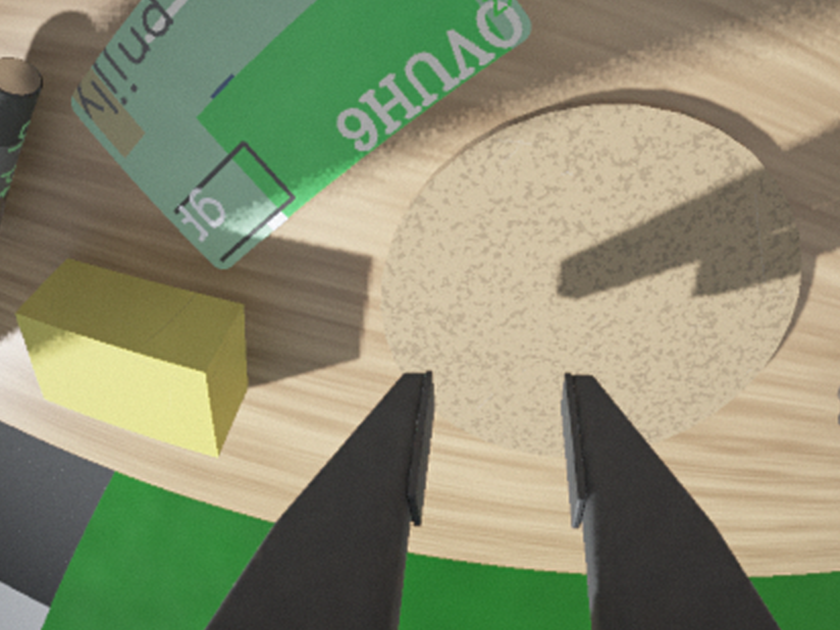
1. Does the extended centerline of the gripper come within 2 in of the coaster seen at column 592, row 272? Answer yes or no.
yes
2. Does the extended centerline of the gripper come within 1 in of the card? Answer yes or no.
no
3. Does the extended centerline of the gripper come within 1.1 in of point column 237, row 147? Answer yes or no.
no
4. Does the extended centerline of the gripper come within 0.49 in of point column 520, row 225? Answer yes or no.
no
